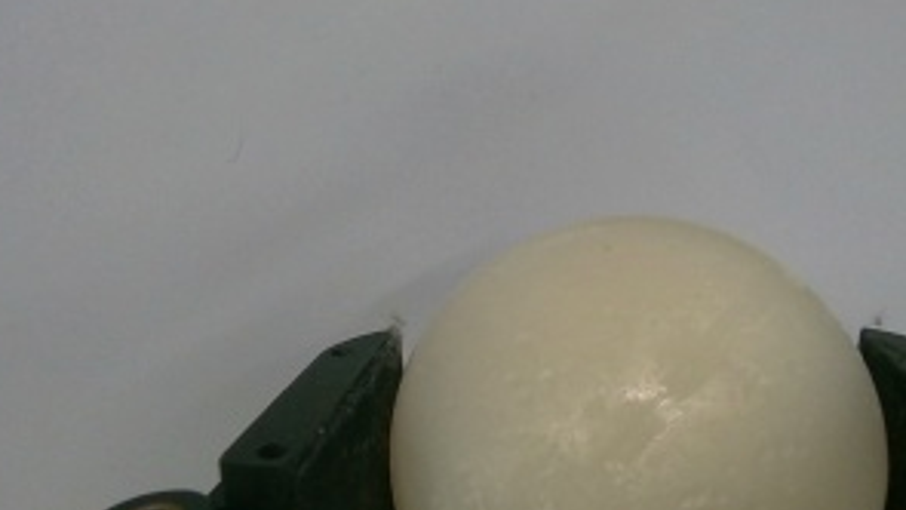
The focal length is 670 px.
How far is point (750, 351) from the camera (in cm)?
7.7
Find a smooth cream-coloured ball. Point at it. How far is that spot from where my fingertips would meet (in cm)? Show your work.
Where the fingertips would meet: pixel (616, 373), depth ≈ 11.2 cm
Smooth cream-coloured ball: pixel (640, 437), depth ≈ 7.2 cm
Forward = object depth − fingertip depth = 7.2 − 11.2 = -4.0 cm
Right of the fingertips ≈ -0.1 cm
Down from the fingertips ≈ 0.5 cm
Distance = √(forward² + right² + down²) = √((-4.0)² + (-0.1)² + 0.5²) = 4.0 cm
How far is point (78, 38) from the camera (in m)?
0.157
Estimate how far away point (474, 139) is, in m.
0.144
